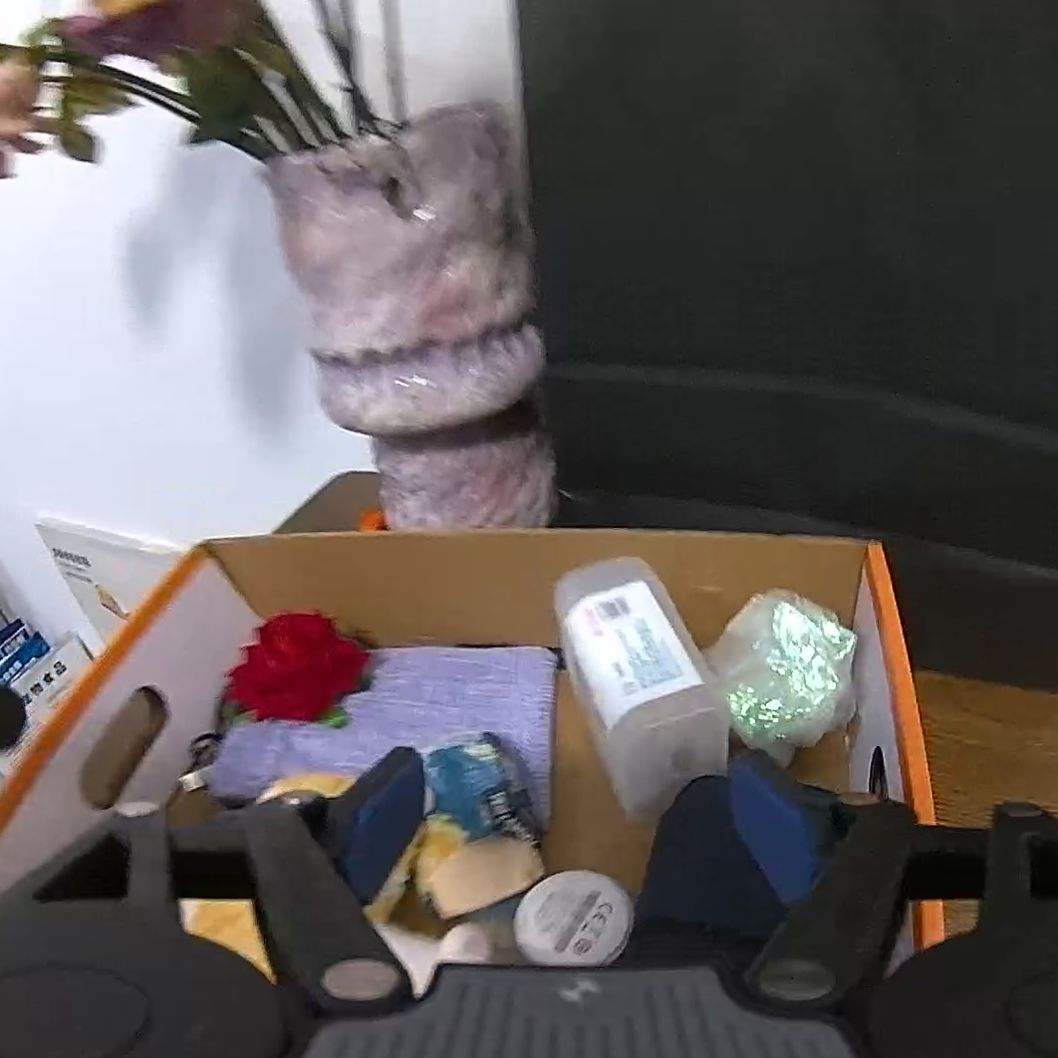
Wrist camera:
Q: If I add a logo on one half, which half keeps it off the part of the black paper bag at (x=850, y=249), left or right?
A: Left
Q: If someone behind the camera can't find the white plastic bottle at (x=641, y=677), should I say check to the right or left of the red fabric flower at (x=297, y=667)?
A: Right
Q: Which side of the red fabric flower at (x=297, y=667) would you tap to send it toward the middle of the picture, right or left?
A: Left
Q: Suppose the black paper bag at (x=850, y=249) gets bumped leftward in the photo. Does that move it toward the centre?
A: Yes
